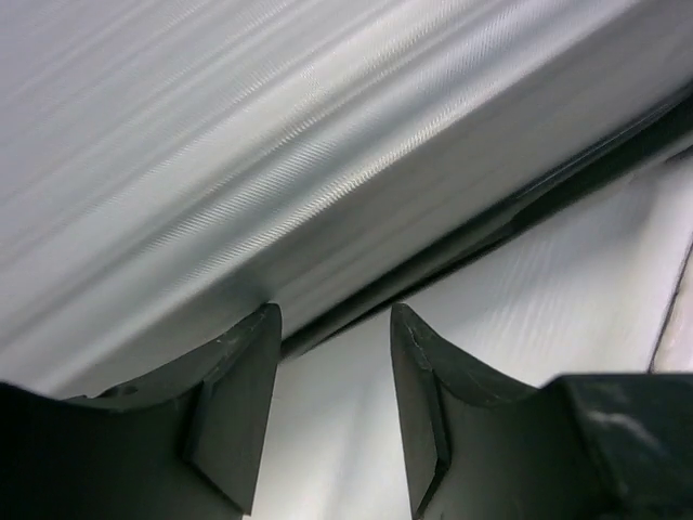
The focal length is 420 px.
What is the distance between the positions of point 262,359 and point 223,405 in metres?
0.04

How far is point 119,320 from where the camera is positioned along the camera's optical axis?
0.448 ft

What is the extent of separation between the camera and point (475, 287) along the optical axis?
1.019 ft

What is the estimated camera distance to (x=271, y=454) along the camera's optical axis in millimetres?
313

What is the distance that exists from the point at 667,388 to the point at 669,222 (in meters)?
0.33

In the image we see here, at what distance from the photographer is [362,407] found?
0.31m

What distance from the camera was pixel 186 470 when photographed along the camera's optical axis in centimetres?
6.8

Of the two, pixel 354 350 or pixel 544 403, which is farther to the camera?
pixel 354 350

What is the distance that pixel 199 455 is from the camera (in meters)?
0.07

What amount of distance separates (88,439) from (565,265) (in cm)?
31.6

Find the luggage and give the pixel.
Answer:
(217, 161)

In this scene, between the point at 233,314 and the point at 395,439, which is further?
the point at 395,439

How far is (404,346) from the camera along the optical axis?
0.11 m

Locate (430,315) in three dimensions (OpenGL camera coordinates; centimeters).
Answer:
(6.0, -3.7, -31.2)

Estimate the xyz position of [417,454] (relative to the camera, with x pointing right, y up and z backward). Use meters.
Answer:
(0.014, -0.039, -0.087)

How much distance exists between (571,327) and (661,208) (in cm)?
10.8

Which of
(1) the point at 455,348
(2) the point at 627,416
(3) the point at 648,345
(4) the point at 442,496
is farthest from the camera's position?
(3) the point at 648,345

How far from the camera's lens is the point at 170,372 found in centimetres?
8.7
